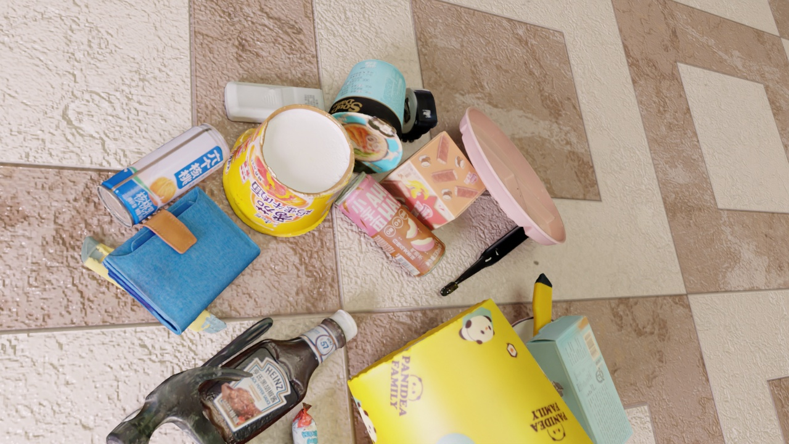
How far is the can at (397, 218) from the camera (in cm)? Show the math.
Opposite edges: (347, 185), (434, 266)
Physical span ≈ 15.1 cm
Apparent span = √((434 − 347)² + (266 − 185)²) = 119 px
Focal length ≈ 570 px
Distance from the camera = focal length × physical span / apparent span = 570 × 15.1 / 119 = 72.3 cm
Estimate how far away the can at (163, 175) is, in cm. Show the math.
Opposite edges: (108, 211), (222, 135)
Physical span ≈ 14.6 cm
Apparent span = √((222 − 108)² + (211 − 135)²) = 137 px
Distance from the camera = focal length × physical span / apparent span = 570 × 14.6 / 137 = 60.7 cm
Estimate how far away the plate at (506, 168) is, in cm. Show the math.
Opposite edges: (466, 110), (563, 242)
Physical span ≈ 23.0 cm
Apparent span = √((563 − 466)² + (242 − 110)²) = 164 px
Distance from the camera = focal length × physical span / apparent span = 570 × 23.0 / 164 = 79.9 cm
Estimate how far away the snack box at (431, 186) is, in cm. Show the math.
Opposite edges: (396, 199), (460, 149)
Physical span ≈ 10.6 cm
Apparent span = √((460 − 396)² + (199 − 149)²) = 81 px
Distance from the camera = focal length × physical span / apparent span = 570 × 10.6 / 81 = 74.6 cm
